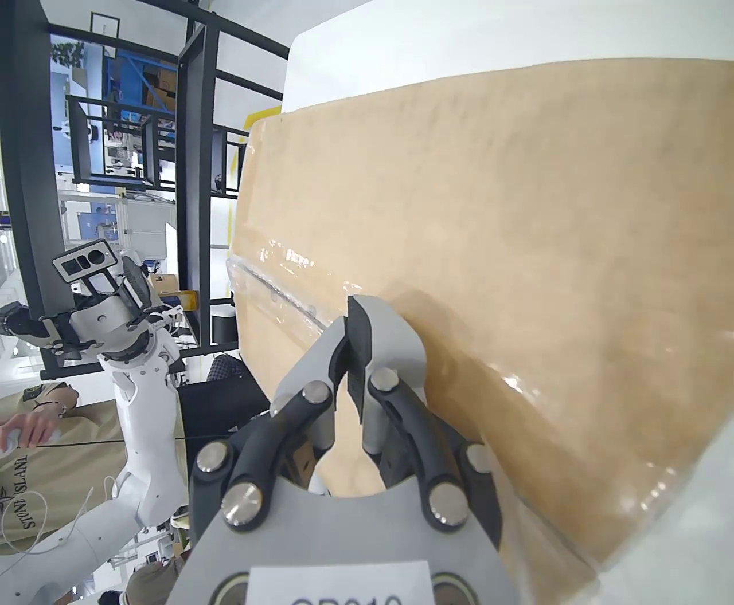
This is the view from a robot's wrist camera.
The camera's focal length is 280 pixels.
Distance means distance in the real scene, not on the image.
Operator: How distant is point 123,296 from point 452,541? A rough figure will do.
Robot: roughly 391 mm
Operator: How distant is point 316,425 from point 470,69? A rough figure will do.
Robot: roughly 329 mm
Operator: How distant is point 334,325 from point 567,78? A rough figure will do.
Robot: roughly 109 mm
